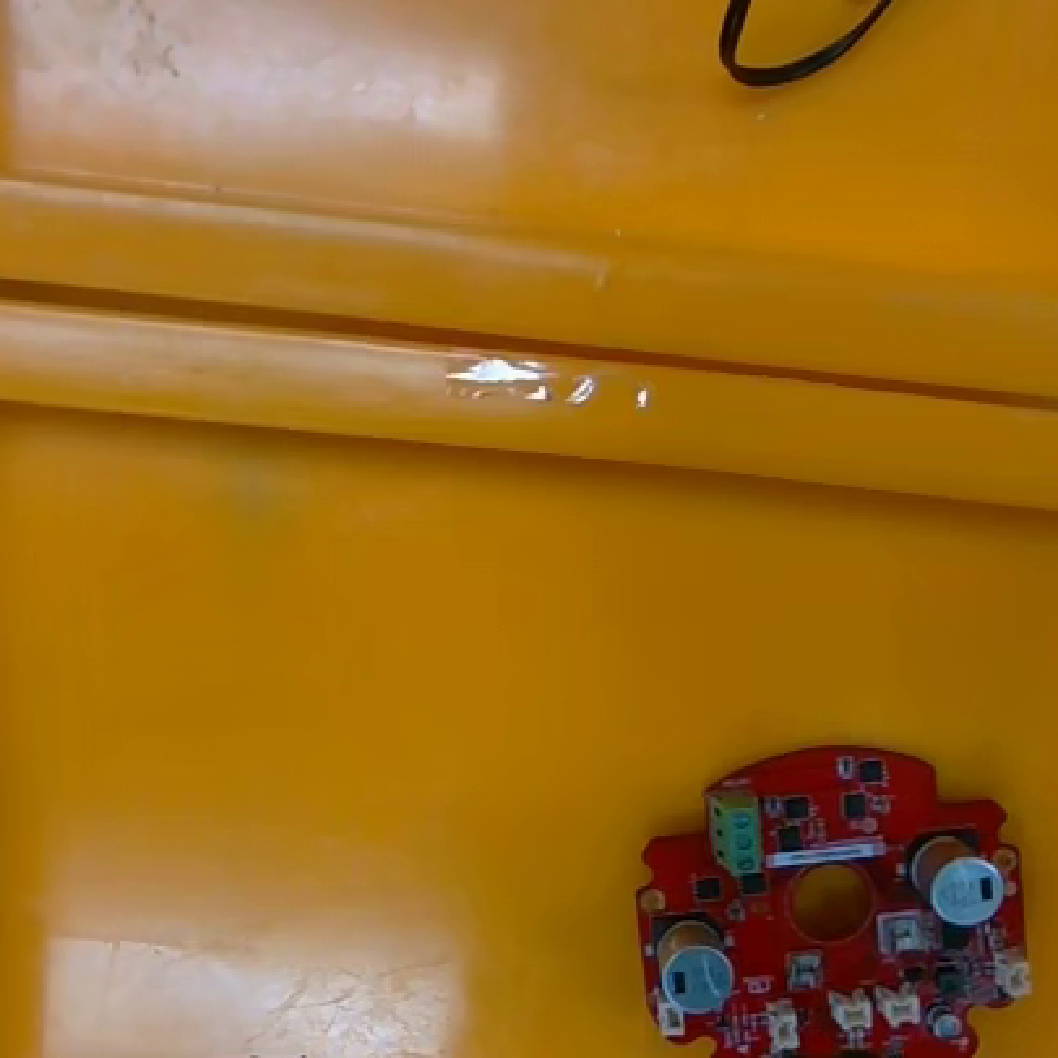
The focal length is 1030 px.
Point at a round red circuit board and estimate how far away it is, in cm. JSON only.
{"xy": [816, 900], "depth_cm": 24.5}
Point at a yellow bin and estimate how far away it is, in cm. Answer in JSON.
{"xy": [386, 389], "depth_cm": 15.6}
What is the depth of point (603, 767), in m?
0.241
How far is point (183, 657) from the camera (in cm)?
23.4
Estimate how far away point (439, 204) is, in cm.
20.9
